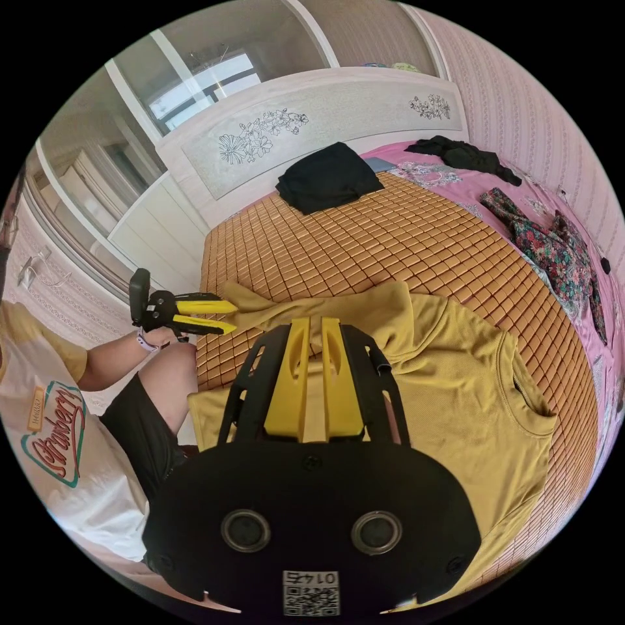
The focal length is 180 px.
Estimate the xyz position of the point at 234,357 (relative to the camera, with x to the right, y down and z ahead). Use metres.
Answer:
(-0.140, 0.068, 0.300)

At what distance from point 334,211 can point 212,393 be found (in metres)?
0.489

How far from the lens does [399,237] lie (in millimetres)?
317

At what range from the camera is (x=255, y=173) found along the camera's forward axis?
1.828 ft

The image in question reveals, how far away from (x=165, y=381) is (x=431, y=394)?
0.464 metres

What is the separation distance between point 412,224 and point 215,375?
494 millimetres

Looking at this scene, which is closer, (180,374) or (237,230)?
(180,374)

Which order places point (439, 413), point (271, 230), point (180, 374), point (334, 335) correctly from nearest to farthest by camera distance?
point (334, 335)
point (439, 413)
point (180, 374)
point (271, 230)

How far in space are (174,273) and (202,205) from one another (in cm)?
50.7

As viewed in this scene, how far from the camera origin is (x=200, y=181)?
50.1 centimetres

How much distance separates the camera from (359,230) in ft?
1.179

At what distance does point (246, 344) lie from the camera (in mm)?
302

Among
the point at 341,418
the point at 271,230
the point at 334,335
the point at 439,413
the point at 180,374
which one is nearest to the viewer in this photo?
the point at 341,418

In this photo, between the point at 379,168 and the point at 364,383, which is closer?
the point at 364,383

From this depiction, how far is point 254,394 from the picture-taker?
0.224 feet

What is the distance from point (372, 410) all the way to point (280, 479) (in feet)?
0.133

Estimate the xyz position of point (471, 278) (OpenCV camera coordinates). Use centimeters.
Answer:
(26.4, -6.7, 23.3)

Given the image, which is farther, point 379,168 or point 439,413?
point 379,168

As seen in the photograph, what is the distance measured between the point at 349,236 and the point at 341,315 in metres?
0.193

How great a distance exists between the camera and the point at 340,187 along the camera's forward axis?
41.3 centimetres

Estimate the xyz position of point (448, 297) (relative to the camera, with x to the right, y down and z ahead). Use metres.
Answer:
(0.206, -0.031, 0.231)

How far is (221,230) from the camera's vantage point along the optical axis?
610mm

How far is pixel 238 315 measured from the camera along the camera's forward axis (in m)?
0.329
